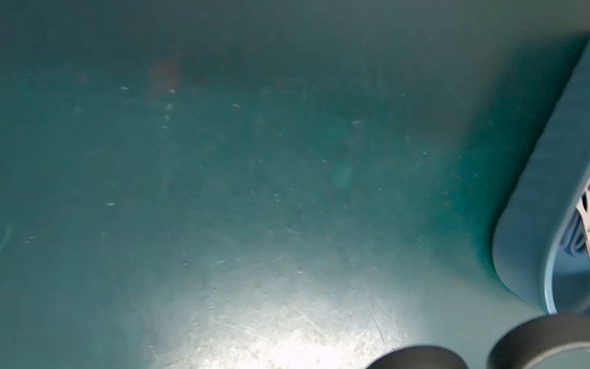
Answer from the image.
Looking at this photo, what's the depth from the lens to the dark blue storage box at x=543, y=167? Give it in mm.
212

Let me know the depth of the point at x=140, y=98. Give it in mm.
198

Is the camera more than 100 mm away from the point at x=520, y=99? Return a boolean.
True

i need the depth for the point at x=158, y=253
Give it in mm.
205

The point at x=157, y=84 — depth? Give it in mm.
198

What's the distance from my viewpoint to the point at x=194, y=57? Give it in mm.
199

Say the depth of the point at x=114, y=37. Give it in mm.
194

